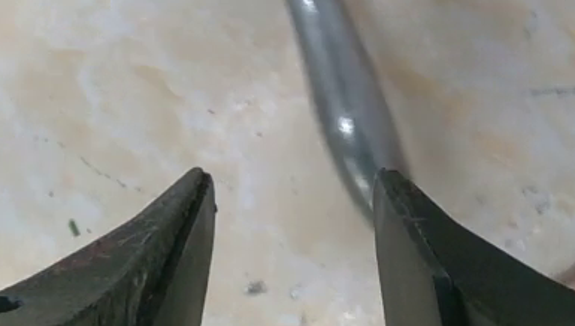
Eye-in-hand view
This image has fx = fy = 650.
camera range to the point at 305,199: 22 centimeters
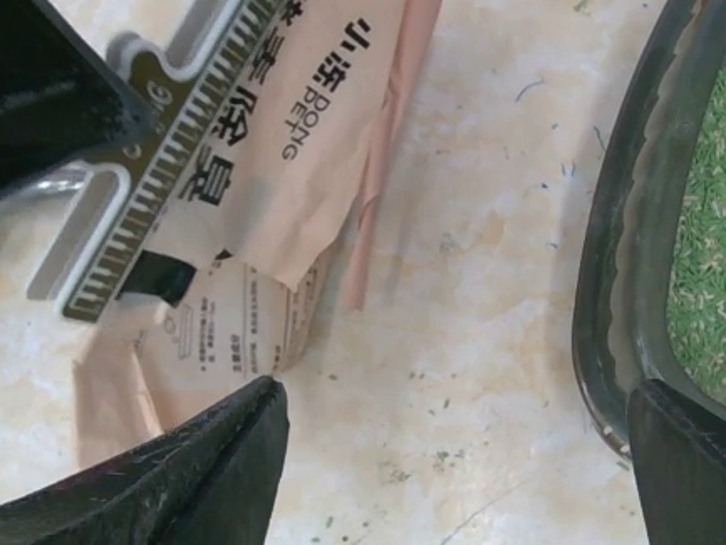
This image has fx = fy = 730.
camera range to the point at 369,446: 39 centimeters
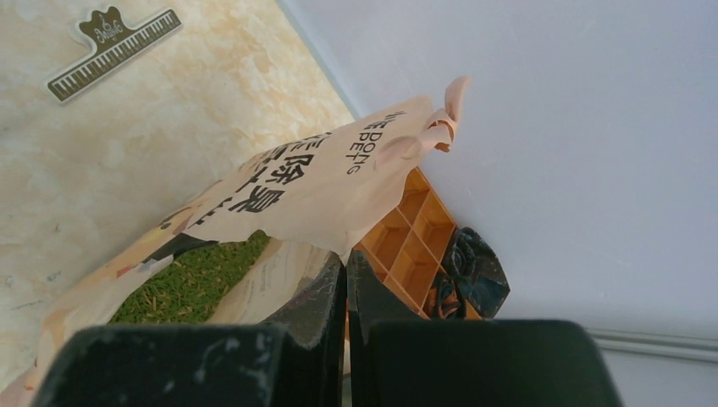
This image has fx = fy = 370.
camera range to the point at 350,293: 10 centimeters
